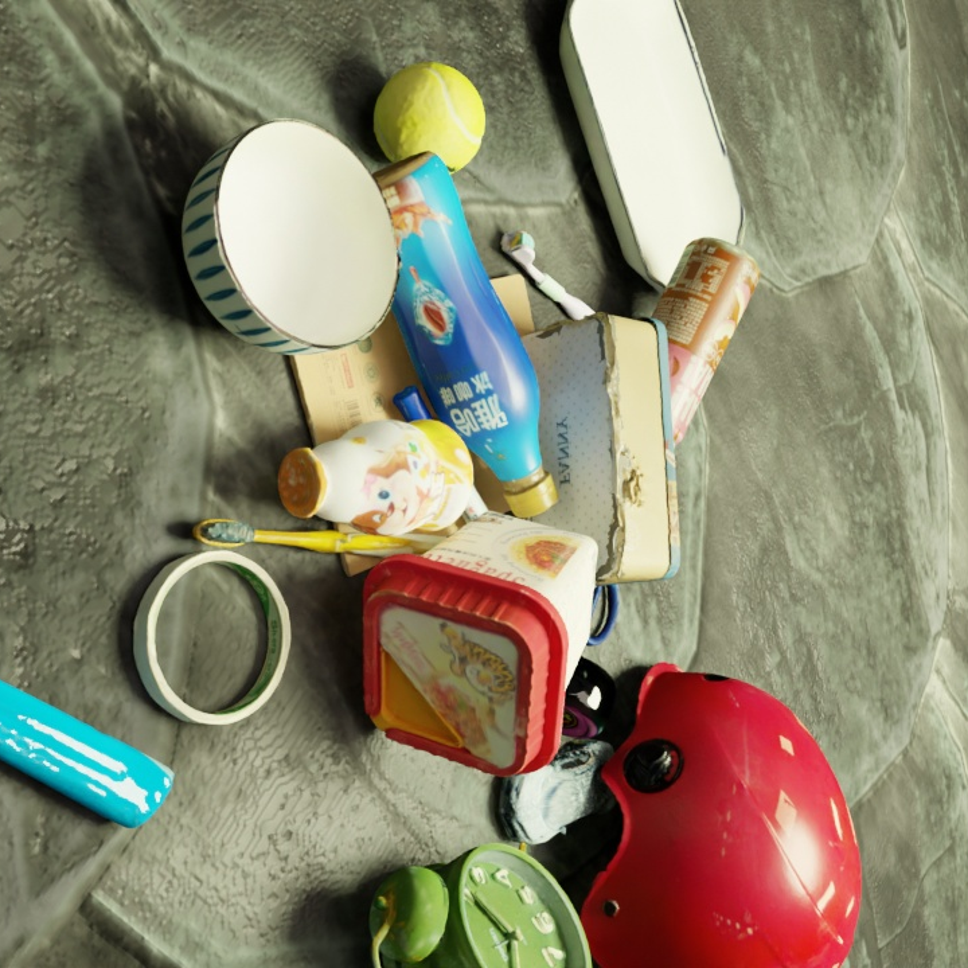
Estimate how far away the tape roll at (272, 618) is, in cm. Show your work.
Opposite edges: (211, 550), (211, 726)
Real span ~ 8.7 cm
Span in the image = 726 - 550 = 176 px
Focal length ~ 1230 px
Distance = focal length * real span / span in the image = 1230 * 8.7 / 176 = 60.8 cm
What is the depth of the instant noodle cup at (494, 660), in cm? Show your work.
Opposite edges: (487, 513), (486, 773)
Real span ~ 14.5 cm
Span in the image = sqrt((487 - 486)**2 + (773 - 513)**2) = 260 px
Distance = focal length * real span / span in the image = 1230 * 14.5 / 260 = 68.6 cm
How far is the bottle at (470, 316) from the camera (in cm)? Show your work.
Opposite edges: (387, 166), (537, 514)
Real span ~ 22.1 cm
Span in the image = sqrt((537 - 387)**2 + (514 - 166)**2) = 379 px
Distance = focal length * real span / span in the image = 1230 * 22.1 / 379 = 71.7 cm
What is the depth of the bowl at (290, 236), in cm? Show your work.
Opposite edges: (290, 119), (290, 354)
Real span ~ 12.1 cm
Span in the image = 354 - 119 = 235 px
Distance = focal length * real span / span in the image = 1230 * 12.1 / 235 = 63.3 cm
